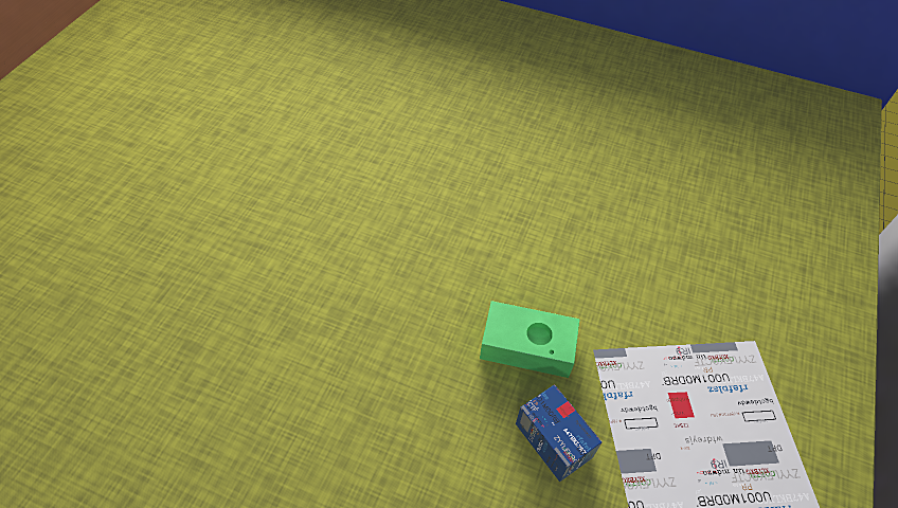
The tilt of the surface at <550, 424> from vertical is 90°.
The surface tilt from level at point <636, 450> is 0°.
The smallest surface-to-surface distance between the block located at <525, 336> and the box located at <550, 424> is 3.7 centimetres.
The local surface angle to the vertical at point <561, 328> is 90°.
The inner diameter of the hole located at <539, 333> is 3.1 centimetres.
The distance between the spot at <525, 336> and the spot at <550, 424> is 11.7 centimetres.
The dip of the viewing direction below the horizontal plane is 54°.
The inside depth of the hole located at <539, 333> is 1.2 centimetres.
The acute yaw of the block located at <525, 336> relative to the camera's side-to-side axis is 13°.
